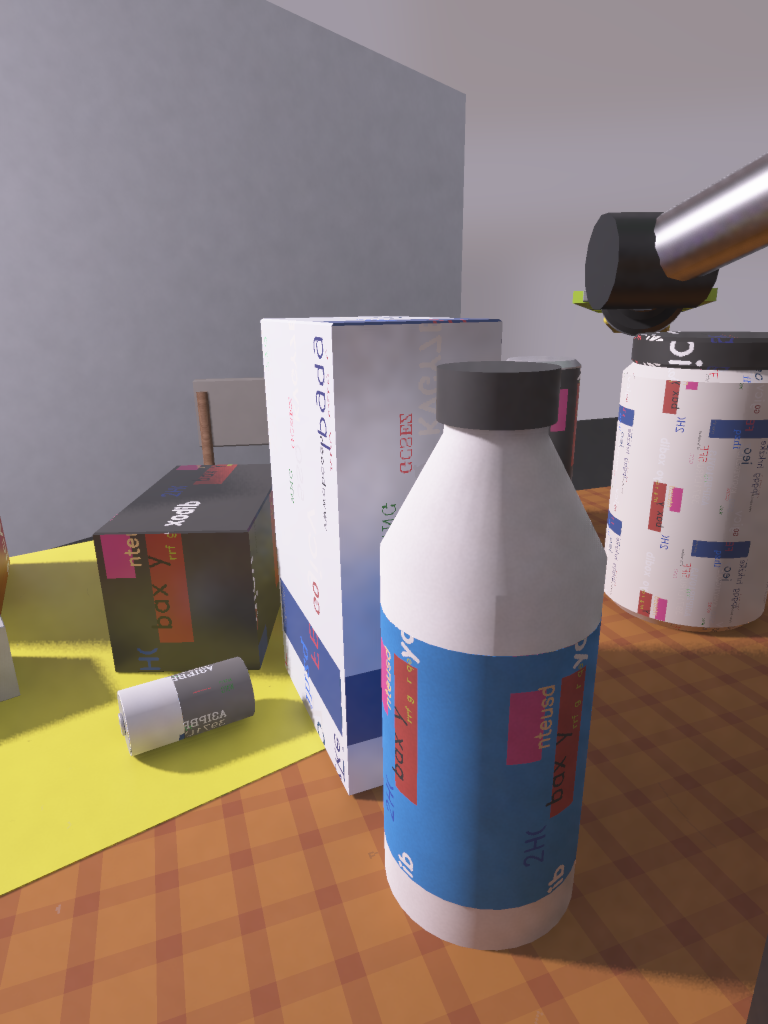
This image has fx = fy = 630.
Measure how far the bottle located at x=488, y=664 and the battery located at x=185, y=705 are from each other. Approximately 0.151 m.
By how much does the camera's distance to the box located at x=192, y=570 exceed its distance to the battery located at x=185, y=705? Approximately 0.042 m.
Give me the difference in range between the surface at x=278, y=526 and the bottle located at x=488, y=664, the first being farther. Approximately 0.134 m.
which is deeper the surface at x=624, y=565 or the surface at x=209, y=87 The surface at x=209, y=87.
